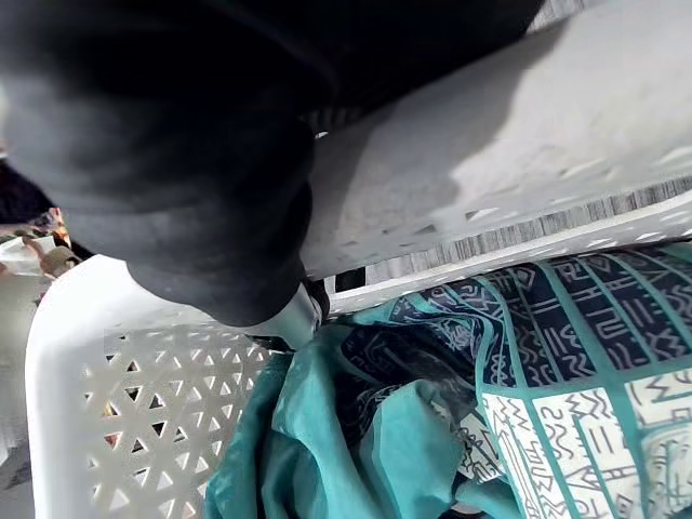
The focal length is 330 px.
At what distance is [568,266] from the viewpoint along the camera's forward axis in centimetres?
13.1

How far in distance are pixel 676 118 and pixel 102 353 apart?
0.587 ft

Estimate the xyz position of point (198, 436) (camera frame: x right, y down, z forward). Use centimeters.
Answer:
(-6.9, 8.0, 16.1)

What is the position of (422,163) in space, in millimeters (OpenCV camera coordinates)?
(17, -22, 65)

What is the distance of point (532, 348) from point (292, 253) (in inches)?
3.99

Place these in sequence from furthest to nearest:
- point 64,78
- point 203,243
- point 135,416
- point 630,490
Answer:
point 135,416 > point 630,490 > point 203,243 > point 64,78

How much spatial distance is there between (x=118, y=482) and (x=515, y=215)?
0.17m

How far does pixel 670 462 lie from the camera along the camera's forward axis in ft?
0.33

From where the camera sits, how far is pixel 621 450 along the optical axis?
105mm

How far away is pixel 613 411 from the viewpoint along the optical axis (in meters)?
0.11

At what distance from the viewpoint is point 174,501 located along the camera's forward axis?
14.8cm

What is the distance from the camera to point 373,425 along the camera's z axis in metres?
0.14

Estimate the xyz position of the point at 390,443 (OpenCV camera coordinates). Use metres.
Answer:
(0.021, 0.068, 0.130)

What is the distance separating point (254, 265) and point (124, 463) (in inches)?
5.10

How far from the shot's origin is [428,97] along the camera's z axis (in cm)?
6.2

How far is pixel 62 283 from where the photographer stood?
0.11m

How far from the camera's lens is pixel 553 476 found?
0.368 ft

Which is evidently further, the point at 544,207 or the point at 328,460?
the point at 328,460

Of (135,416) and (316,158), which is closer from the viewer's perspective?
(316,158)

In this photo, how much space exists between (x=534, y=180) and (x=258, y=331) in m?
0.08

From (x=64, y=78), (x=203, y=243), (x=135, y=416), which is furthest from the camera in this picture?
(x=135, y=416)

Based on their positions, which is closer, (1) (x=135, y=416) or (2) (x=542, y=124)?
(2) (x=542, y=124)

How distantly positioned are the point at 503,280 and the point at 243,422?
0.14 m
